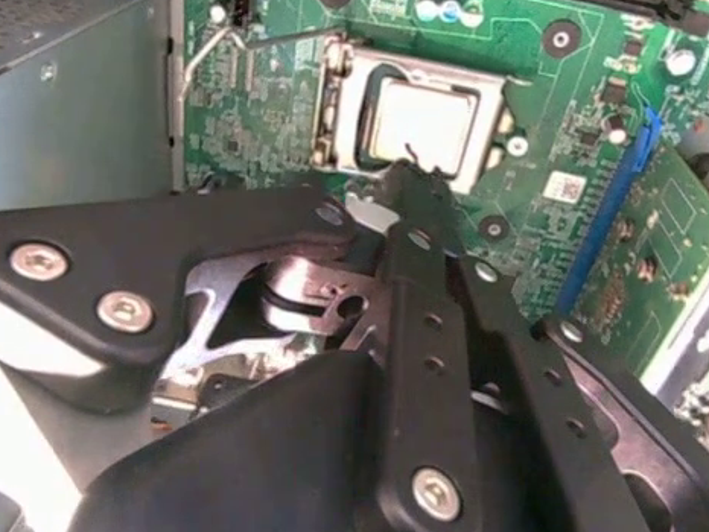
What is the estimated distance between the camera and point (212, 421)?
72mm

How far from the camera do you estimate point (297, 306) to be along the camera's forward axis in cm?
11.4

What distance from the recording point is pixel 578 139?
0.688 ft

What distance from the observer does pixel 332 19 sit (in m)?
0.199

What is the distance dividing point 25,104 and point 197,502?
123 millimetres

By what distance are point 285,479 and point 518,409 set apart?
0.039 metres

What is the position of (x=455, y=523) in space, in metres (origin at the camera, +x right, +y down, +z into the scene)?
(0.010, 0.026, 0.062)

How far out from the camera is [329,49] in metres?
0.200

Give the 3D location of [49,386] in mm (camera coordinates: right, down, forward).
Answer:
(-35, 14, 70)

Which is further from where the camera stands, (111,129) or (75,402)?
(111,129)

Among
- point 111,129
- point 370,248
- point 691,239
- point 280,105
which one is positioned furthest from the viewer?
point 280,105

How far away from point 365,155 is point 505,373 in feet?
0.452

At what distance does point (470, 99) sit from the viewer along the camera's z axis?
20.1 centimetres

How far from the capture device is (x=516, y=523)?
0.245 ft

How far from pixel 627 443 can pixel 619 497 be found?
3.2cm

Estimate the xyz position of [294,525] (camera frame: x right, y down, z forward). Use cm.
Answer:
(-0.6, 2.7, 6.3)

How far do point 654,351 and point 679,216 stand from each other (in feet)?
0.129

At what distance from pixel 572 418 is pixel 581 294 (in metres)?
0.153

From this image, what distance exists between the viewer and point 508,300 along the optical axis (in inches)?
4.76

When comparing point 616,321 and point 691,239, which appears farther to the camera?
point 616,321

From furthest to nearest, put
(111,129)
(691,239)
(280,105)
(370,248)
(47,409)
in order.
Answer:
(280,105) → (111,129) → (691,239) → (370,248) → (47,409)

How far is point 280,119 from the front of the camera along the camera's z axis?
22.3 cm

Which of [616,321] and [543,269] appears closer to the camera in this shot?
[616,321]
